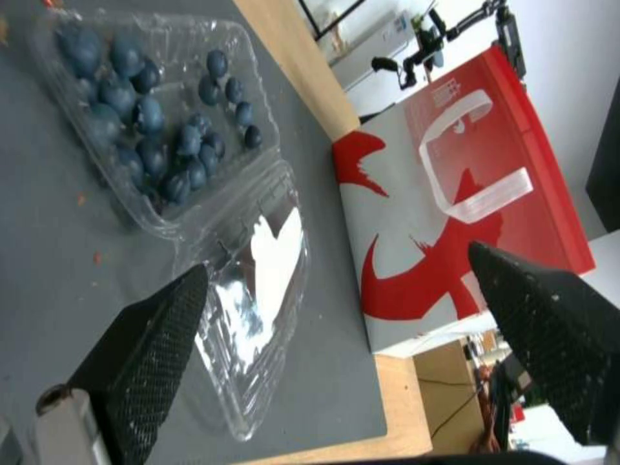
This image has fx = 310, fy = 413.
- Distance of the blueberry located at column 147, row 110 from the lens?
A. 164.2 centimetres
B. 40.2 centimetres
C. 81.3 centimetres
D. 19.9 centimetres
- D
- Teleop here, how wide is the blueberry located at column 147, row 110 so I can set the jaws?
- 1.8 centimetres
